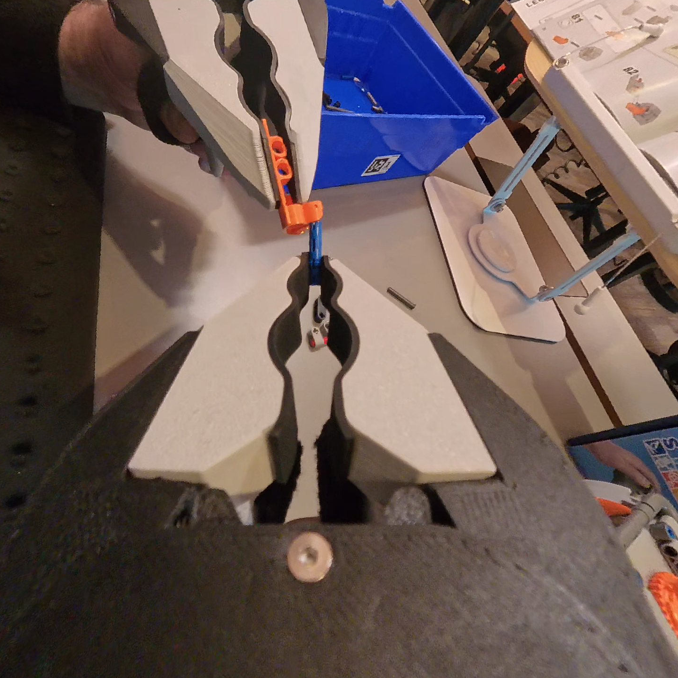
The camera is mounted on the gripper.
At what distance from the camera does the spot at pixel x=267, y=4 appear? -> Around 5.6 inches.
At what distance from the camera does the spot at pixel x=635, y=429 appear? -> Around 13.7 inches.
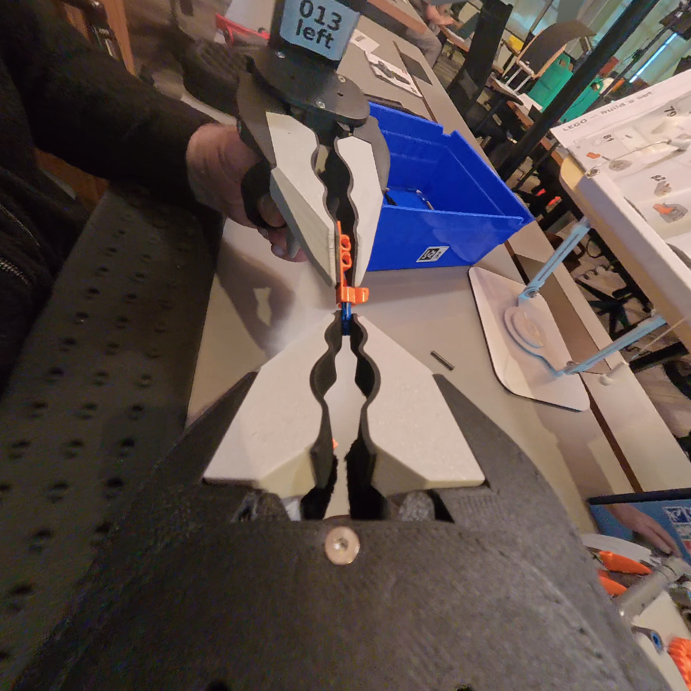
At what distance from the camera does the spot at pixel x=581, y=444 appear? -> Around 14.1 inches.
At what distance from the camera does the spot at pixel x=538, y=320 appear? -> Around 18.2 inches.
